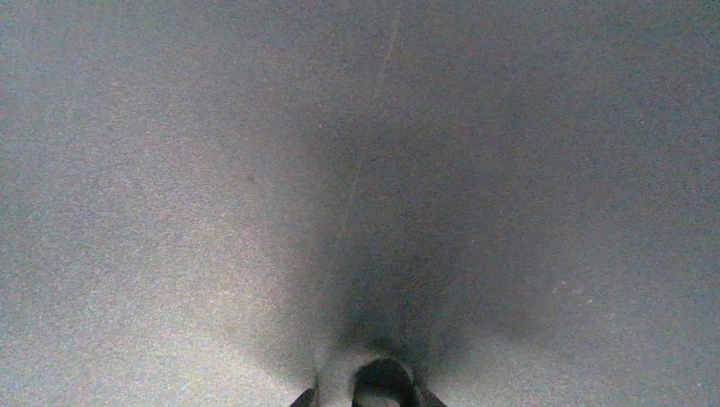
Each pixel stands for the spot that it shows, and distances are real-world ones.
Length of the straight line joining the spot at (262, 91) and the spot at (391, 192)?

1.7 inches.

Are the camera and the spot at (262, 91) separated by more than 2 inches?

Yep.

The spot at (631, 134) is how far from the camera?

3.7 inches.

